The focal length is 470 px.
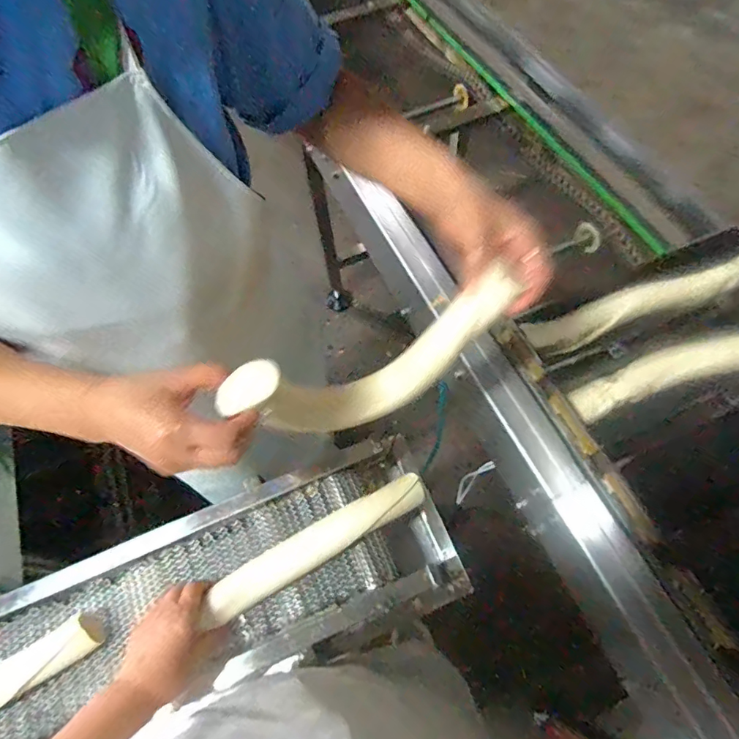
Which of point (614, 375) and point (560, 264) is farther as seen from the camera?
point (560, 264)

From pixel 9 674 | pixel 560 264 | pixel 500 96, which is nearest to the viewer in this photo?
pixel 9 674

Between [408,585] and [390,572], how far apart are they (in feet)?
0.096

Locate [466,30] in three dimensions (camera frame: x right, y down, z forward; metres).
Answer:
(0.279, -0.977, 1.354)

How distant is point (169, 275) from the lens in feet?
1.551

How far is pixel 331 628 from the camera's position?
0.596 m

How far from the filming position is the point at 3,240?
37.8cm

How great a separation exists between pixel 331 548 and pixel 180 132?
19.26 inches

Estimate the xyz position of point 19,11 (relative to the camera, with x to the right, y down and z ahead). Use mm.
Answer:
(-243, -249, 326)

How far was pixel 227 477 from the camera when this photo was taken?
2.356 ft

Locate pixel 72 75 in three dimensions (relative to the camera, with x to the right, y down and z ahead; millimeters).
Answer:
(-245, -243, 389)

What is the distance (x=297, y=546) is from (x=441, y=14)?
4.719ft

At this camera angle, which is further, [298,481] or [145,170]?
[298,481]

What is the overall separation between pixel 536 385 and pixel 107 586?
0.619 m

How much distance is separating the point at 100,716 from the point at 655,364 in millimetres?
724

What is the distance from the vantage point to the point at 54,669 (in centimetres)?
55.9

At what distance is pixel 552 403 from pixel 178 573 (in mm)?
540

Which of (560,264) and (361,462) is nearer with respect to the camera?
(361,462)

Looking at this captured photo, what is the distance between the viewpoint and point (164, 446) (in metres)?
0.346

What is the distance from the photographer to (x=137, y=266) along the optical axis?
0.442m

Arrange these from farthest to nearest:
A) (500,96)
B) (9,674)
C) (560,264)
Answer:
(500,96), (560,264), (9,674)

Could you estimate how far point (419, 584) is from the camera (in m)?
0.618

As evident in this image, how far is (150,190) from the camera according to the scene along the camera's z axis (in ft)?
1.329
